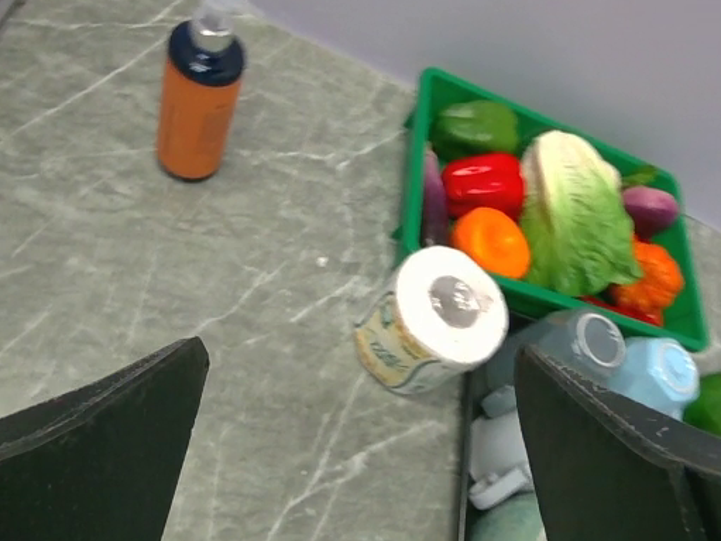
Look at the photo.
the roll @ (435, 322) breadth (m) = 0.13
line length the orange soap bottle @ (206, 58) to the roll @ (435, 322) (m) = 0.25
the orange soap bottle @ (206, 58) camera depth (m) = 0.38
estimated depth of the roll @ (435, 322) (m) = 0.42
